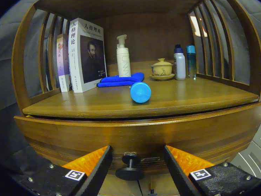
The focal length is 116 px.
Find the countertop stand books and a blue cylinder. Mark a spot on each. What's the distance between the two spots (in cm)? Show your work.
Countertop stand books: at (84, 55), depth: about 29.3 cm
Blue cylinder: at (140, 92), depth: about 17.0 cm
Gap in the image plane: about 20.8 cm
Depth gap = 29.3 - 17.0 = 12.3 cm
Straight-line distance = sqrt(gap in the image plane^2 + depth gap^2) = sqrt(20.8^2 + 12.3^2) = 24.2 cm
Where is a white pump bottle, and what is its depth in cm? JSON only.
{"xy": [123, 57], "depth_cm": 36.1}
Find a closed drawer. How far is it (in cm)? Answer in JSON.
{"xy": [138, 136], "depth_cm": 13.3}
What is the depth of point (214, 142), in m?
0.14
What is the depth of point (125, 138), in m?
0.13
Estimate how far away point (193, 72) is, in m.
0.38
